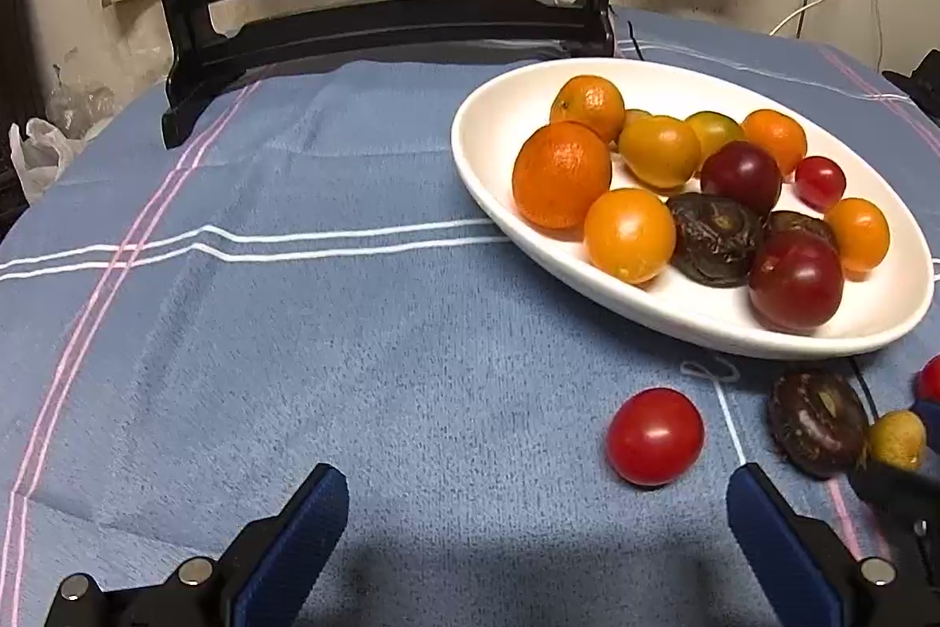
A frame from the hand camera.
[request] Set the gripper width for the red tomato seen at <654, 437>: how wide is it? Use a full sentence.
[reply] The span of the red tomato seen at <654, 437> from edge to edge is 3.1 centimetres.
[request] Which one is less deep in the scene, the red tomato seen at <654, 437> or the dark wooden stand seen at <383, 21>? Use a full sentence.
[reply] From the camera's viewpoint, the closer of the red tomato seen at <654, 437> and the dark wooden stand seen at <383, 21> is the red tomato.
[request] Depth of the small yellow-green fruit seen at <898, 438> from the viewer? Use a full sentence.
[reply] The depth of the small yellow-green fruit seen at <898, 438> is 13.8 centimetres.
